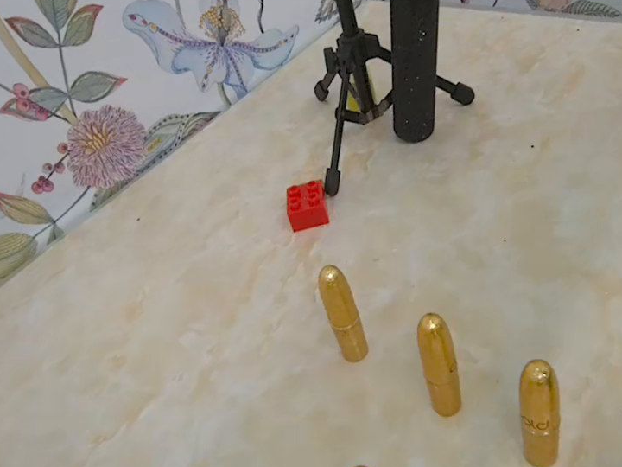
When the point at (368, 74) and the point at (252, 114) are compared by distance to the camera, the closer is the point at (368, 74).
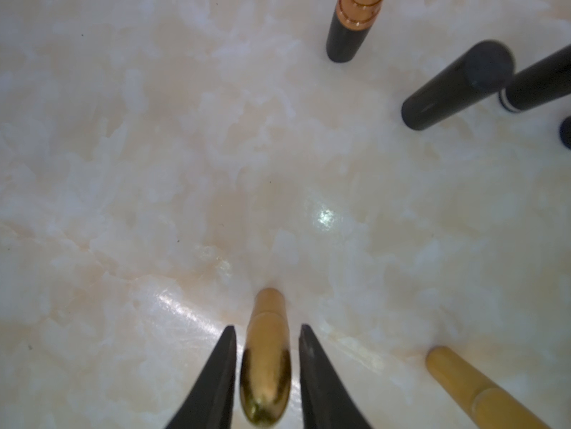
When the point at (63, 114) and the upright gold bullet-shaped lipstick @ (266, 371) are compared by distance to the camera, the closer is the upright gold bullet-shaped lipstick @ (266, 371).
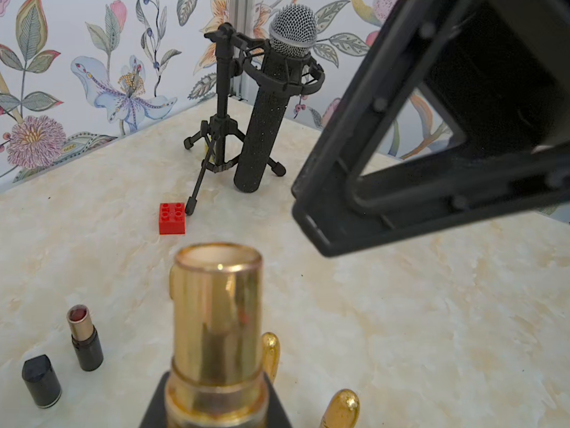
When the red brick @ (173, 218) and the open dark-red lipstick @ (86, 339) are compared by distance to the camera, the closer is the open dark-red lipstick.
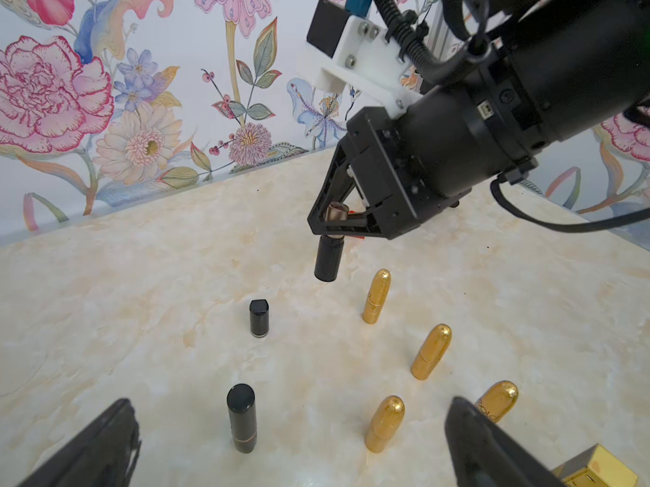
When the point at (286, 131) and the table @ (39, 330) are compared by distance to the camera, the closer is the table @ (39, 330).
